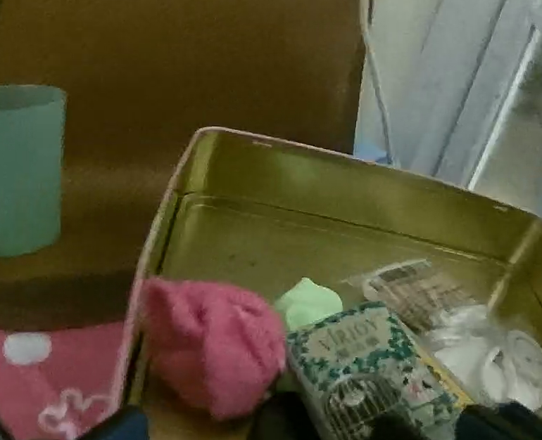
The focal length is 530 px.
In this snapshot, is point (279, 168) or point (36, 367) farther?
point (279, 168)

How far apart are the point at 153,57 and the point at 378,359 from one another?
0.272 m

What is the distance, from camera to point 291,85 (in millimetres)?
444

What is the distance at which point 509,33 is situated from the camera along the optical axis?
49.7cm

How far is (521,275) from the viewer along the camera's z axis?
412mm

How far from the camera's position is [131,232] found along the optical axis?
1.178 ft

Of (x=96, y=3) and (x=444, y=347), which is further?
(x=96, y=3)

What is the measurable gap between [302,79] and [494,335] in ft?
0.880

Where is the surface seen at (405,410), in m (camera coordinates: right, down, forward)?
(0.056, 0.079, 0.202)

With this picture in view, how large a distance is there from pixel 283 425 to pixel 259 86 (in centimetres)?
29.0

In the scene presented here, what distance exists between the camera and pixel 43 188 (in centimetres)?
30.9

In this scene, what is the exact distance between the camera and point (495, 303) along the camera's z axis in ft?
1.293

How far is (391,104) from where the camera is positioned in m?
0.568

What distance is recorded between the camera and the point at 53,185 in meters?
0.317

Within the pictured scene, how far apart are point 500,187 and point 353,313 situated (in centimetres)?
38.0

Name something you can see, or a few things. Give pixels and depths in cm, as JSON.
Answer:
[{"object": "green-and-white tissue pack", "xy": [359, 382], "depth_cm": 21.6}, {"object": "gold-lined pink tin", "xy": [338, 157], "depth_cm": 38.8}, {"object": "teal cup", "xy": [4, 173], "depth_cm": 29.0}]

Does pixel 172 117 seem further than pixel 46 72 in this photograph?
Yes

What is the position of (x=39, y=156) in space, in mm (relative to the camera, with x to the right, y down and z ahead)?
(-143, -42, 299)
